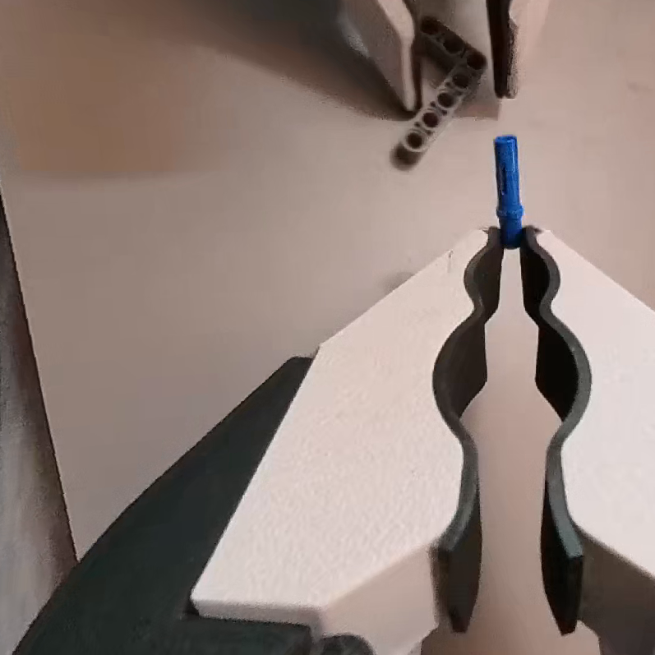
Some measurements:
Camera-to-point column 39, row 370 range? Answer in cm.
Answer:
About 16.7 cm.
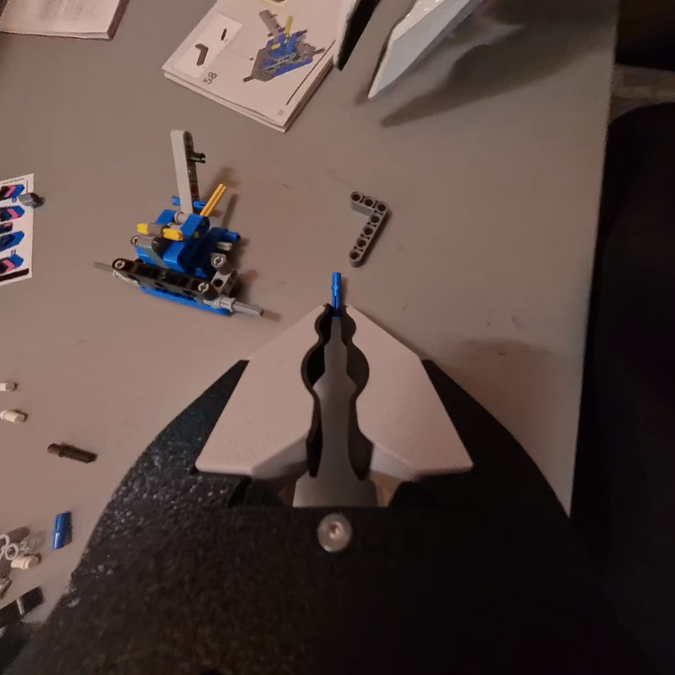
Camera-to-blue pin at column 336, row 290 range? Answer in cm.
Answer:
About 15.2 cm.
